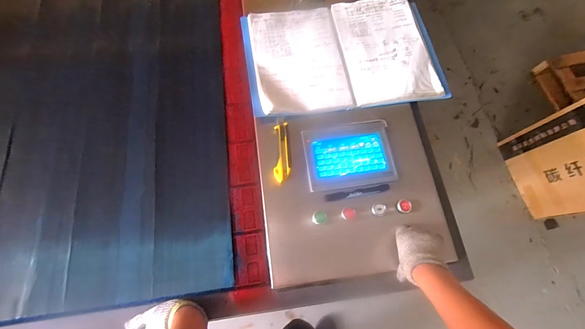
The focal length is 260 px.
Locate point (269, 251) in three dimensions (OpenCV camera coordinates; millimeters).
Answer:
(-46, 176, 521)

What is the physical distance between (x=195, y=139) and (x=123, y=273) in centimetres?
30.2

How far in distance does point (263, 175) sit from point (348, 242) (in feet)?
0.747

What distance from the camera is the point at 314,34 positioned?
0.696m

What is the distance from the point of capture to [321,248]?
53.1 centimetres

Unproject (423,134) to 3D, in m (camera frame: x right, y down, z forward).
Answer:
(0.314, -0.073, 0.620)

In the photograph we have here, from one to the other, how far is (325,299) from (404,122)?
43.0 cm

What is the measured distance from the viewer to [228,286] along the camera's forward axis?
49.5 centimetres

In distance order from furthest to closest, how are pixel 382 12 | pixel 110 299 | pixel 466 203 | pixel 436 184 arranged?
pixel 466 203, pixel 382 12, pixel 436 184, pixel 110 299

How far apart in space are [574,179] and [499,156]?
0.317 meters

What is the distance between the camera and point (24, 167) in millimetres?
577

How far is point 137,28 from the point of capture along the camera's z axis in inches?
28.81

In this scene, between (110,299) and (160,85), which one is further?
(160,85)

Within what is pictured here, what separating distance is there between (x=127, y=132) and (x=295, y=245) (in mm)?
460

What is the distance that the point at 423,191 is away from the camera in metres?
0.551

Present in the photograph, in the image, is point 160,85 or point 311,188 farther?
point 160,85

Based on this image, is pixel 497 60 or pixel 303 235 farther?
pixel 497 60

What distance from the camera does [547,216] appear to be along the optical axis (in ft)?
4.050

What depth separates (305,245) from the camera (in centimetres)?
53.1

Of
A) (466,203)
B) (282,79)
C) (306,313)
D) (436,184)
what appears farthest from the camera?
(466,203)

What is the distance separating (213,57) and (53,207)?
489 mm

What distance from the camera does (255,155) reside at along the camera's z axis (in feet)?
1.908

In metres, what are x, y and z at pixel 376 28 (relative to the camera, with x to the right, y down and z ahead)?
(0.227, -0.369, 0.700)
